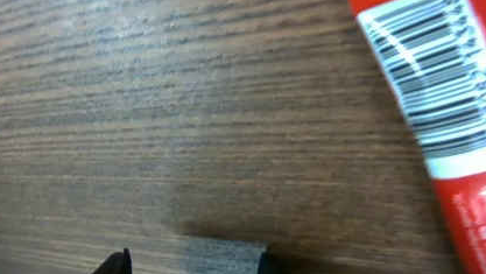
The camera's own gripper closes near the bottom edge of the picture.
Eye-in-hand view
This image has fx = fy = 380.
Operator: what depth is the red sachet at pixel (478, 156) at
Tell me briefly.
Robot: It's 0.062 metres away.
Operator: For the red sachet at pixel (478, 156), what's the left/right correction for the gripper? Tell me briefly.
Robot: For the red sachet at pixel (478, 156): 0.047 metres right.
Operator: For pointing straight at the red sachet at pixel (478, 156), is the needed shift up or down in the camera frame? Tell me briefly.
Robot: Up, as the camera sees it.
